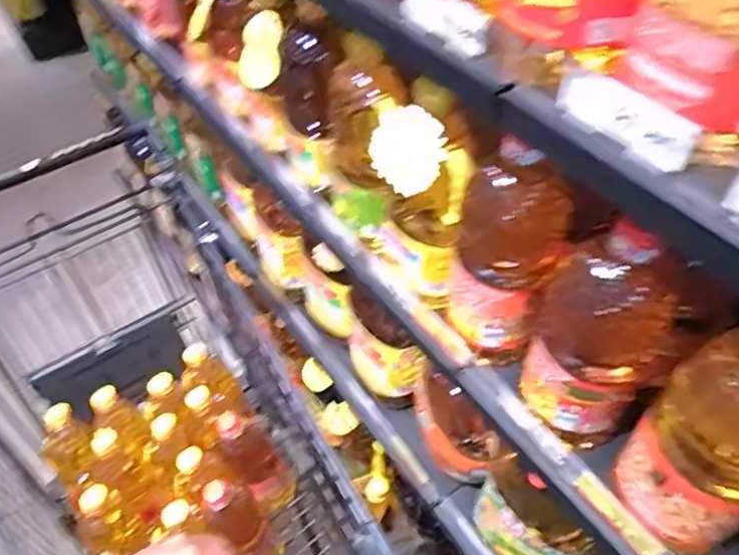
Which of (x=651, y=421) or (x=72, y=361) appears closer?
(x=651, y=421)

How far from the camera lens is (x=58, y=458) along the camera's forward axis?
107.9cm

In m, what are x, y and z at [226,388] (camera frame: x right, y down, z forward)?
(-0.281, 0.218, 1.226)

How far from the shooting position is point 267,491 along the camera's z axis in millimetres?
1097

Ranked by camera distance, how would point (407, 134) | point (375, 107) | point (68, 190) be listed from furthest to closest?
1. point (68, 190)
2. point (375, 107)
3. point (407, 134)

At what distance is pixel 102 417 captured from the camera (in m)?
1.09

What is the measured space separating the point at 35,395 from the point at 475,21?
969 mm

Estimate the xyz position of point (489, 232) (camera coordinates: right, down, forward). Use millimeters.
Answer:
(121, -45, 641)

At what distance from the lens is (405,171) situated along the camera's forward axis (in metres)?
0.66

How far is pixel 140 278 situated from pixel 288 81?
1414mm

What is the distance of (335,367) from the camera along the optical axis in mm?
1334

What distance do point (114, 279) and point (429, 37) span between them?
5.880 feet

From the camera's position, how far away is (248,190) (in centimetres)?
130.3

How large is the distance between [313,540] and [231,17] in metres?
0.88

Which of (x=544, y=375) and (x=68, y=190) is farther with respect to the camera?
(x=68, y=190)

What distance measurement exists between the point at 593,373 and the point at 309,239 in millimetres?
580

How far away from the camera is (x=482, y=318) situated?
2.243 feet

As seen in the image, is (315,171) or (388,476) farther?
(388,476)

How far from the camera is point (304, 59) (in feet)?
2.67

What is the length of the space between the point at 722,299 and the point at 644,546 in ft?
0.80

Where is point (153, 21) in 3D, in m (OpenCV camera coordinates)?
(-0.431, -0.509, 1.227)

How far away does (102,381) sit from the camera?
3.611 feet

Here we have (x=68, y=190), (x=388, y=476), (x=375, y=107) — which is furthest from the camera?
(x=388, y=476)
